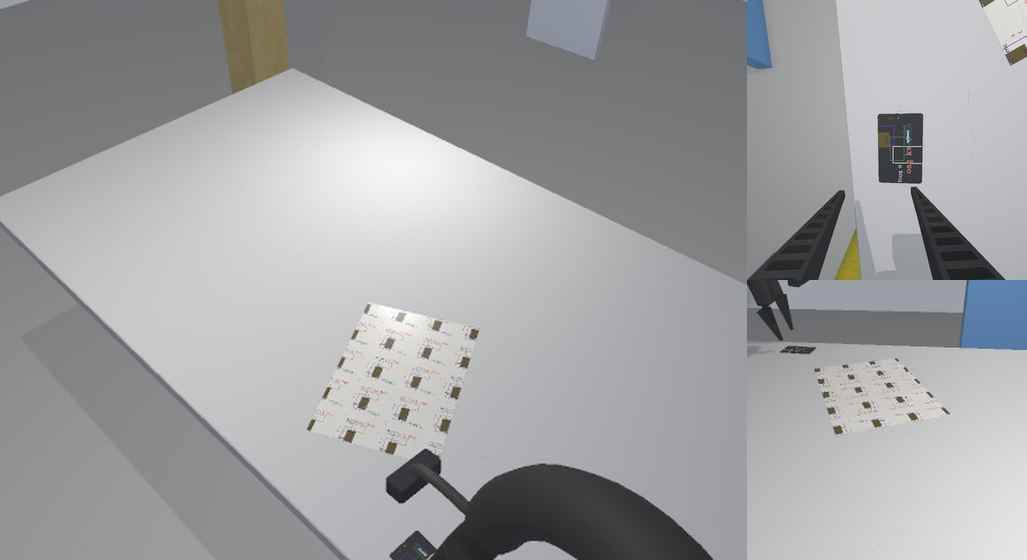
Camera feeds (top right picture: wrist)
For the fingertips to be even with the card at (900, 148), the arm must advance 3.8cm.
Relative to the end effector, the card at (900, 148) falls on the right.
